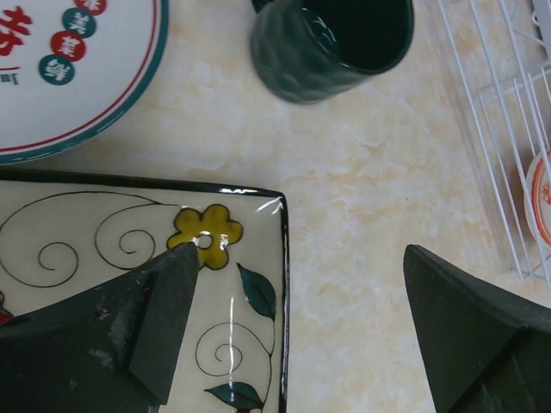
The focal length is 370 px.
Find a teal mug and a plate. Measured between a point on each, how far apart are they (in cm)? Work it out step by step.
Teal mug: pixel (313, 36), depth ≈ 20.7 cm
Plate: pixel (41, 66), depth ≈ 21.7 cm
Offset in the image plane ≈ 16.1 cm
Depth offset = 21.7 - 20.7 = 1.0 cm
Distance = √(offset in the image plane² + depth offset²) = √(16.1² + 1.0²) = 16.1 cm
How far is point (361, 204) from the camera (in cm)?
32.3
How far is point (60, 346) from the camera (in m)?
0.07
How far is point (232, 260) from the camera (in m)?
0.26
